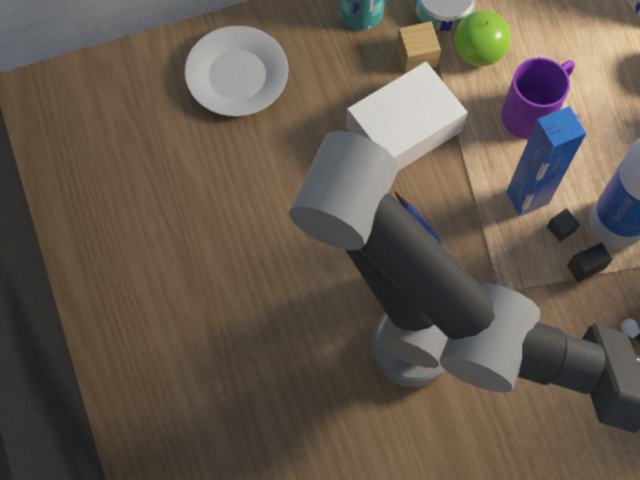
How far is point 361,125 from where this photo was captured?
56.84 inches

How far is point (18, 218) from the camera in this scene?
4.297 ft

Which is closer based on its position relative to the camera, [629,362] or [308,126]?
[629,362]

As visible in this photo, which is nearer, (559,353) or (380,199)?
(380,199)

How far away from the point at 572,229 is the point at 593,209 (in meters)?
0.04

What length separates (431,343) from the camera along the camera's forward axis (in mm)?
1238

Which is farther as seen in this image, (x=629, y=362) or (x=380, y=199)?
(x=629, y=362)

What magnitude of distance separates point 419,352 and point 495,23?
0.51 meters

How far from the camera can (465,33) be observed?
4.900 feet

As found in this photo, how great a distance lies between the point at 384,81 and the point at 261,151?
0.674ft

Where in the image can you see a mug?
[537, 89]

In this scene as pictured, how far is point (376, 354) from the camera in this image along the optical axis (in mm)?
1357

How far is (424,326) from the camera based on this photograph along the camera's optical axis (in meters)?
1.23

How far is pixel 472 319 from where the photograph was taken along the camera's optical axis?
106.7cm

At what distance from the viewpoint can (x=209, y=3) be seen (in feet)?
6.30

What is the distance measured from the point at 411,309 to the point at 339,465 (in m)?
0.26

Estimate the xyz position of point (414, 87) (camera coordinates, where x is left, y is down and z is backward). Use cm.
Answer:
(-12.8, -20.7, -146.6)

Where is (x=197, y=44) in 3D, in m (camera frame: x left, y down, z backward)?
(0.174, -0.277, -1.534)
